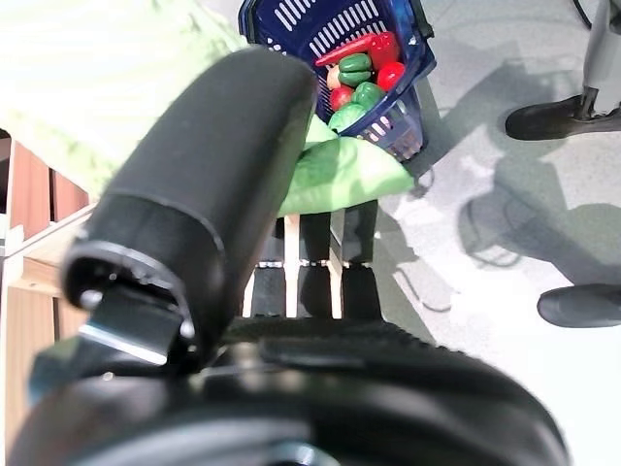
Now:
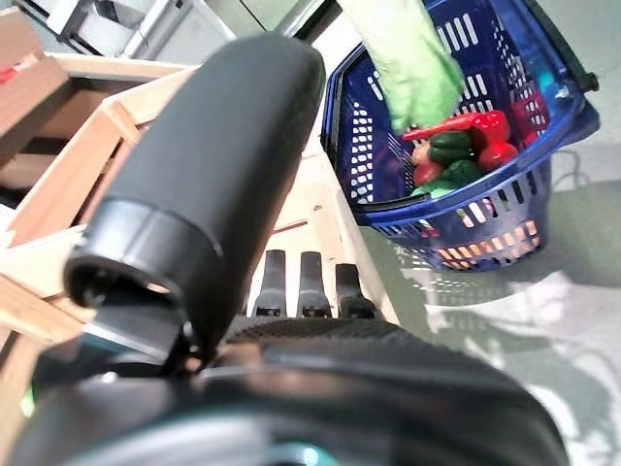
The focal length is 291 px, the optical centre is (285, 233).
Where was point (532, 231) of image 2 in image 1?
[416, 135]
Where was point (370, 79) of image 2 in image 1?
[277, 11]
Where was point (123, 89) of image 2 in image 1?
hidden
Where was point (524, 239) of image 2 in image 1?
[408, 144]
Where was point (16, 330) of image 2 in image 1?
[57, 294]
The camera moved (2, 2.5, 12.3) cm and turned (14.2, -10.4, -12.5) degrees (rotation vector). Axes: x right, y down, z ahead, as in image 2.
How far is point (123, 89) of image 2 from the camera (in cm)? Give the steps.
In image 1: hidden, so can't triangulate
Estimated depth ≈ 60.3 cm
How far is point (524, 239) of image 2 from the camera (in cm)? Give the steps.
In image 1: (408, 144)
Lens distortion: small
Corrected for the turn = (408, 144) rotated by (-14.2, 10.4, 12.5) degrees = (481, 249)
Parallax in x = 481 - 524 = -43 px
Pixels from centre = 481 - 285 = 196 px
Depth = (focal length · move right - pixels from centre · move ahead) / parallax = (291 · 2 - 196 · 12.3) / (-43) = (582 - 2410.8) / (-43) = -1828.8 / (-43) = 42.5 cm
